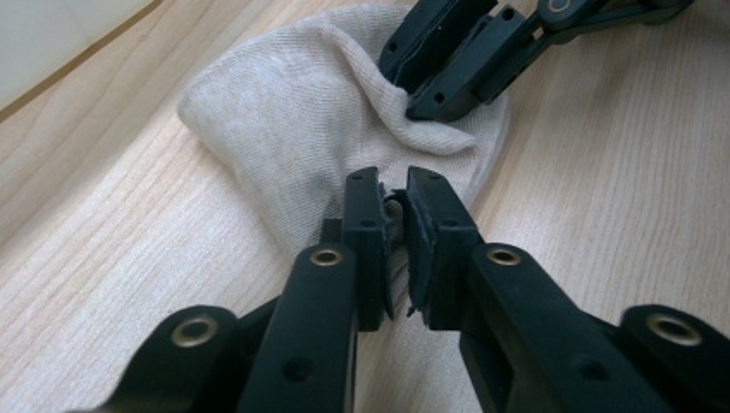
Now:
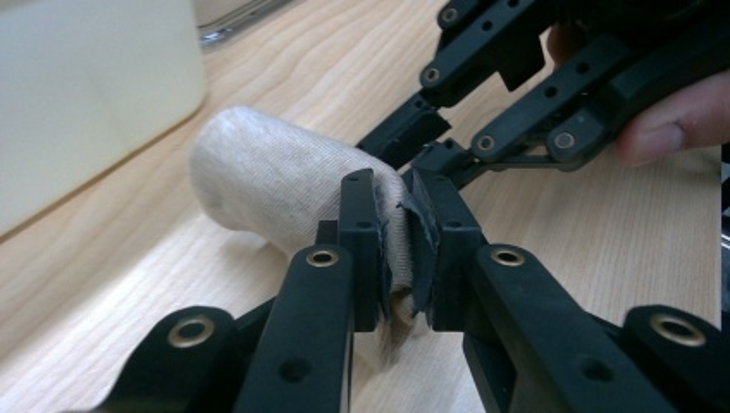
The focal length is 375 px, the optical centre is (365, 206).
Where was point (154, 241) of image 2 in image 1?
[132, 136]
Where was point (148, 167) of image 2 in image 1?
[115, 61]
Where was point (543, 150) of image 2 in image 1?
moved
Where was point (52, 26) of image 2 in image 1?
out of view
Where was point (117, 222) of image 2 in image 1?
[89, 120]
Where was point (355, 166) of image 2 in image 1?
moved
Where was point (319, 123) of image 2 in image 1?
[302, 0]
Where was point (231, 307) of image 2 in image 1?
[226, 195]
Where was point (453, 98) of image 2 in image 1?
moved
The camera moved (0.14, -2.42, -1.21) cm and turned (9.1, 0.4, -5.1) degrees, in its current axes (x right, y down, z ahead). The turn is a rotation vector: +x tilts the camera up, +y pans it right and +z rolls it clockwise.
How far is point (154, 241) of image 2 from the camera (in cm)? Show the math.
In image 1: (132, 136)
Lens distortion: small
Without the rotation = (132, 136) rotated by (-9.1, -0.4, 5.1) degrees = (138, 176)
Shift in y = 176 - 241 = -65 px
Pixels from centre = 176 - 206 = -30 px
Depth = (focal length * move down - pixels from centre * move ahead) / shift = (375 * (-2.42) - (-30) * (-1.21)) / (-65) = (-907.5 - 36.3) / (-65) = -943.8 / (-65) = 14.5 cm
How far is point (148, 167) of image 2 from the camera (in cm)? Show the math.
In image 1: (115, 61)
Lens distortion: small
Without the rotation = (115, 61) rotated by (-9.1, -0.4, 5.1) degrees = (135, 105)
Shift in y = 105 - 167 = -62 px
Pixels from centre = 105 - 206 = -101 px
Depth = (focal length * move down - pixels from centre * move ahead) / shift = (375 * (-2.42) - (-101) * (-1.21)) / (-62) = (-907.5 - 122.21) / (-62) = -1029.71 / (-62) = 16.6 cm
